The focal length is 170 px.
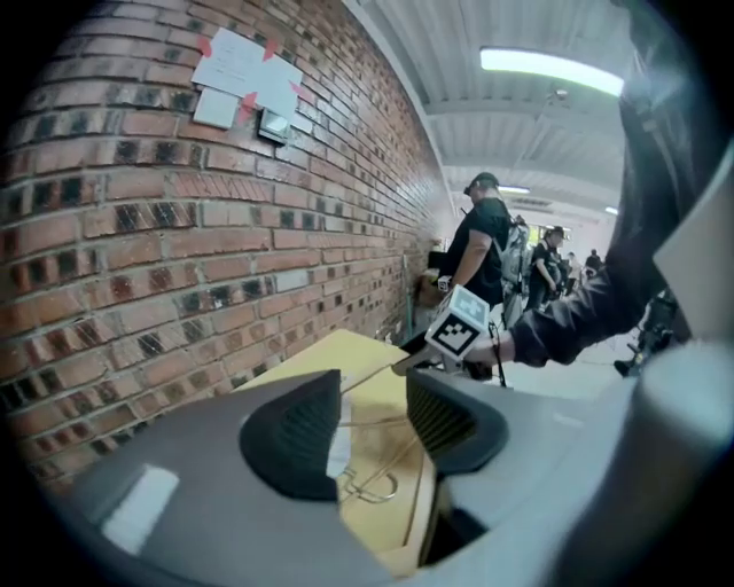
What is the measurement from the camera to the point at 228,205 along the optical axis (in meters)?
0.294

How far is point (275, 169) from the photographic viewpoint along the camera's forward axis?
0.363 m

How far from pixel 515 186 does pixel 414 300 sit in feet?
12.431

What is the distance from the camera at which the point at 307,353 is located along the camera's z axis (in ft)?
1.817

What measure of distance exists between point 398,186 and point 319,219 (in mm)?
771

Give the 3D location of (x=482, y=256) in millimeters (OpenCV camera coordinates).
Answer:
(596, -179, 805)

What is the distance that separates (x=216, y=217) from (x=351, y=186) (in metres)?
0.519

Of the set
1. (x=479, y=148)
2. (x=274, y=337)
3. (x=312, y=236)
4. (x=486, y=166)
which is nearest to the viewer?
(x=274, y=337)

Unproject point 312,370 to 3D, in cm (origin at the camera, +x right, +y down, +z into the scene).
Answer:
(-16.9, 24.2, 47.4)

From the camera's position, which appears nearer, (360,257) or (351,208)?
(351,208)

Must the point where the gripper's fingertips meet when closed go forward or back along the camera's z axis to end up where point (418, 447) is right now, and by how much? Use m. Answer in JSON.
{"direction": "forward", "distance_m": 0.142}

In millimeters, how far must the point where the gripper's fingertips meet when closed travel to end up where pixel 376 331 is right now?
1029

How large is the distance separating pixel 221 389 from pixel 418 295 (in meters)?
1.747

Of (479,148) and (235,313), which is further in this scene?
(479,148)

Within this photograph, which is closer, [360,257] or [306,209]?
[306,209]

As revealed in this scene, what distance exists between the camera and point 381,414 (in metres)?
0.333

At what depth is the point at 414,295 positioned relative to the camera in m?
1.776

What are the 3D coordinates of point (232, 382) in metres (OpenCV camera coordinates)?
(-0.359, 0.243, 0.351)

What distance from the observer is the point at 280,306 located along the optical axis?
0.468 metres

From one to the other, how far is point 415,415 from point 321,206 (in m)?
0.598

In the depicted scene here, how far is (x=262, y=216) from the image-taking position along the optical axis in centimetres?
37.0

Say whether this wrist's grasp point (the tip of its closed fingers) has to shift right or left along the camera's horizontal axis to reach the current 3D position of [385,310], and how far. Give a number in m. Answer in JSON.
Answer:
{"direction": "right", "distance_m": 0.111}

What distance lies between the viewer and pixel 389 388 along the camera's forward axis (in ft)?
1.356

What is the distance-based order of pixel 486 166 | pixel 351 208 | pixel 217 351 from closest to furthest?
1. pixel 217 351
2. pixel 351 208
3. pixel 486 166

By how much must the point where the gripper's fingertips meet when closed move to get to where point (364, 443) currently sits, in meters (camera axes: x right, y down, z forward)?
(-0.017, 0.239, 0.155)

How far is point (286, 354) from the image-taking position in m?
0.508

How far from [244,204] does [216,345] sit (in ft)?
1.102
